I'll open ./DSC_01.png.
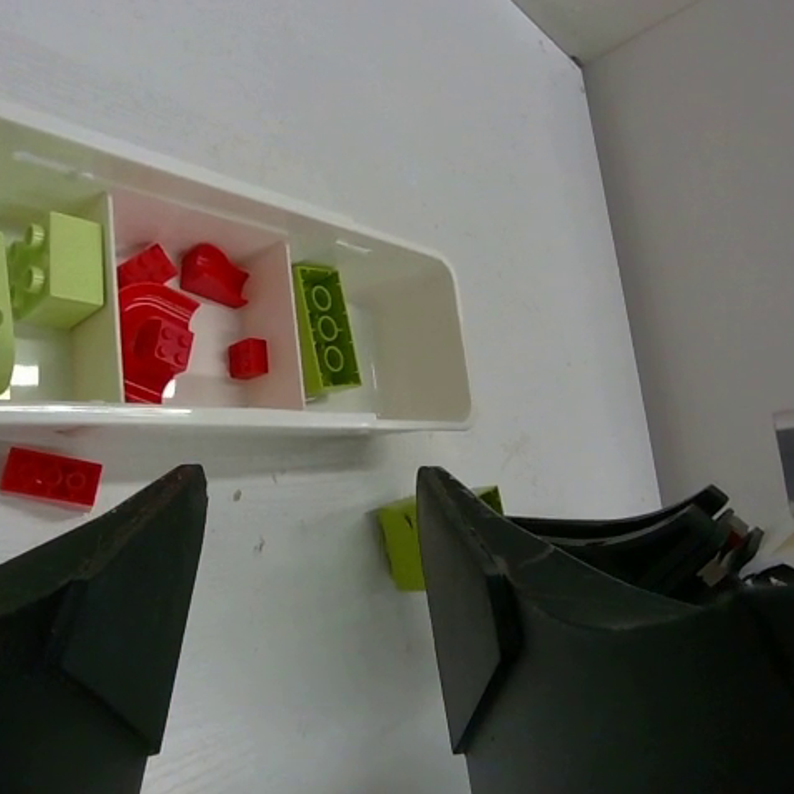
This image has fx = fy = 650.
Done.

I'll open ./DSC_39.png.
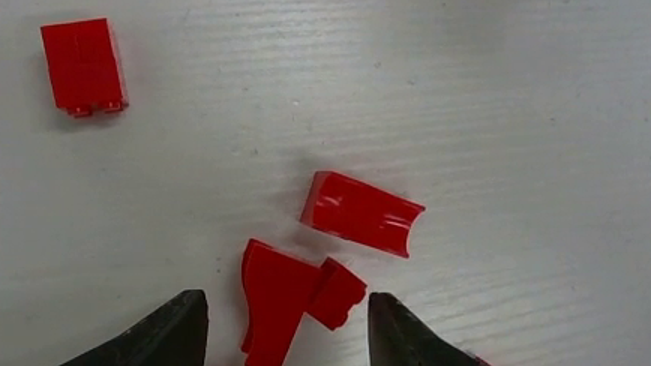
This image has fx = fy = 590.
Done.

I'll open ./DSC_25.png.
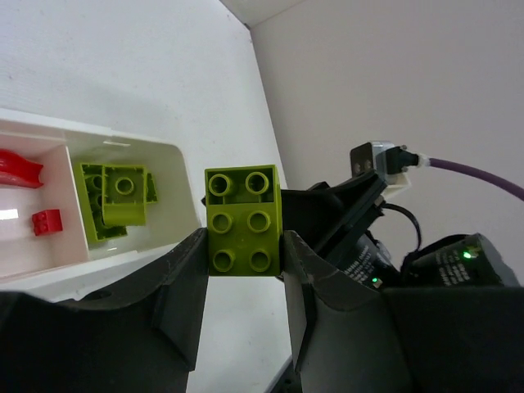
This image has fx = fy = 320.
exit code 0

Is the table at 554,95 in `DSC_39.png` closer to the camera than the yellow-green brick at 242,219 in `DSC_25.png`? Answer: no
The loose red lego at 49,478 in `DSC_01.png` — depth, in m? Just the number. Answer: 0.230
